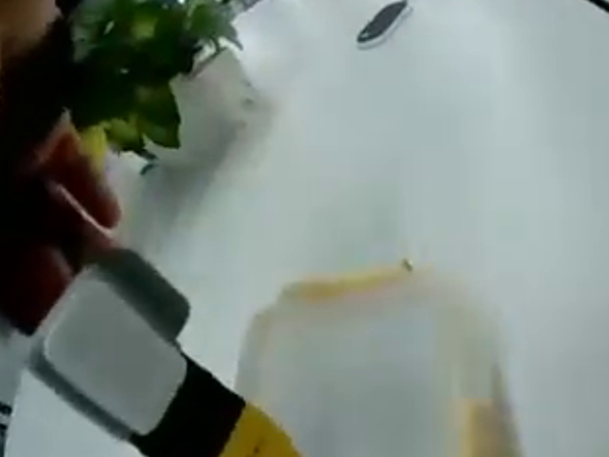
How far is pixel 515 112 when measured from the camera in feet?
0.932

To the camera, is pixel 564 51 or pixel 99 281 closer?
pixel 99 281

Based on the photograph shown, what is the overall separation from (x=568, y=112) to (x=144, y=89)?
453 millimetres

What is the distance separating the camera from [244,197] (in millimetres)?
450

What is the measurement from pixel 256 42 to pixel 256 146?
601mm

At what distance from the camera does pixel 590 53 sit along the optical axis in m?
0.281

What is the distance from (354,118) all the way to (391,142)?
8.0 centimetres

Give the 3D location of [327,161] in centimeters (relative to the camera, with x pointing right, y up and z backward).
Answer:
(2.0, 6.3, -39.1)

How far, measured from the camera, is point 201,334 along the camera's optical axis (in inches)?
13.86

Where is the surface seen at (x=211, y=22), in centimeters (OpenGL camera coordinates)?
(-13.8, 26.7, -48.9)

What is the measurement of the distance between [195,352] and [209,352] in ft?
0.067

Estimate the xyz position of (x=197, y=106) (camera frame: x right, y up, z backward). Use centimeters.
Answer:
(-14.7, 15.9, -51.9)

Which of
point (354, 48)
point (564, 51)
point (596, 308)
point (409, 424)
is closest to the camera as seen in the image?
point (596, 308)

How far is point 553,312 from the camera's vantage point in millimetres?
177

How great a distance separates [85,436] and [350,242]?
1.311ft

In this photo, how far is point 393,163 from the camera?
0.329 meters

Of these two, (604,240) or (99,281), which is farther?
(604,240)

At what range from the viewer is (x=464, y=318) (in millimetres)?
208

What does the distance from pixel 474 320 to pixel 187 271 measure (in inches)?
12.47

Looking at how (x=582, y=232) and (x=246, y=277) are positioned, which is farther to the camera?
(x=246, y=277)

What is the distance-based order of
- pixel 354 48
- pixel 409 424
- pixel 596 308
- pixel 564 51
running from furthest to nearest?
pixel 354 48 > pixel 564 51 > pixel 409 424 > pixel 596 308

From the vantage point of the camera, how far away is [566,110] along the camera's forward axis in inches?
10.04

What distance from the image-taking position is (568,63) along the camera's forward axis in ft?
0.942
